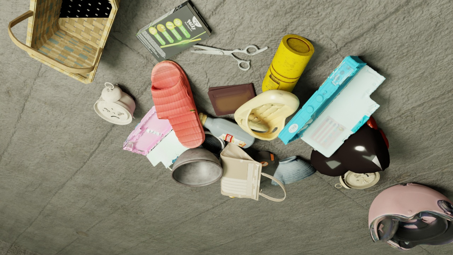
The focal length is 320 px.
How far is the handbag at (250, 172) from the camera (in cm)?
93.5
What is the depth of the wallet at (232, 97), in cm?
83.0
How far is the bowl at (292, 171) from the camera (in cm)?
95.0
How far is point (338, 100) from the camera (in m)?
0.68
